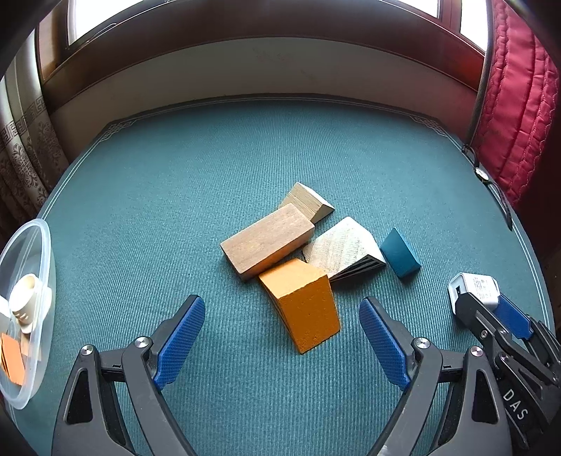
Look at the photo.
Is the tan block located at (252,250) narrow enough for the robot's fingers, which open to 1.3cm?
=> No
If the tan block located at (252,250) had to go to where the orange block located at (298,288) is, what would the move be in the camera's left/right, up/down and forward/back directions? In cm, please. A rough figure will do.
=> right: 3, then down: 2, then back: 3
